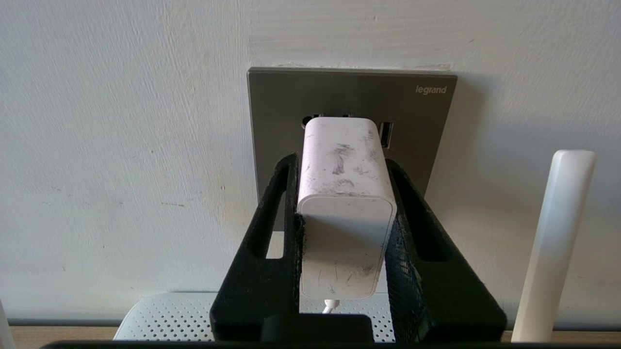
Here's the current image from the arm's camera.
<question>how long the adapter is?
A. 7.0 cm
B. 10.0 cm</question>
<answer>A. 7.0 cm</answer>
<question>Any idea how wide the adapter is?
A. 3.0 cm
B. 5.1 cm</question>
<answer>A. 3.0 cm</answer>
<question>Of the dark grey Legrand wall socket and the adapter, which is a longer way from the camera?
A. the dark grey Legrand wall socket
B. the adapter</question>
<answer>A. the dark grey Legrand wall socket</answer>
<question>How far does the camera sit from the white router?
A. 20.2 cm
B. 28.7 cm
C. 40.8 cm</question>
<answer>A. 20.2 cm</answer>
